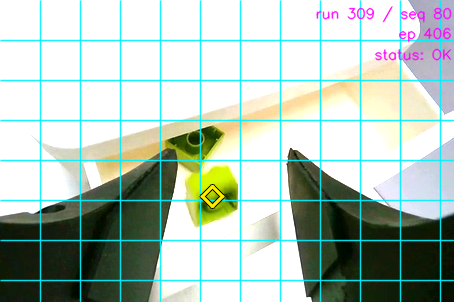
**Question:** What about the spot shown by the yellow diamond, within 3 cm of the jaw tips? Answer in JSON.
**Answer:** {"answer": false}

